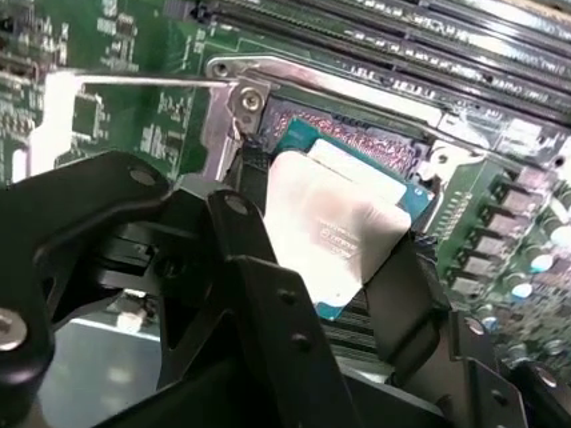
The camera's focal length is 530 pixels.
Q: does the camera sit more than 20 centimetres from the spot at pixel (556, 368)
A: Yes.
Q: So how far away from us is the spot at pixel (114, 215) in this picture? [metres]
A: 0.092
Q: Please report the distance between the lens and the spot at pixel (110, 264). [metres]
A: 0.101
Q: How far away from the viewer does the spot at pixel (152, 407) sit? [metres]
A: 0.065
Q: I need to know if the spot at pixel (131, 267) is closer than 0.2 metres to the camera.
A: Yes.
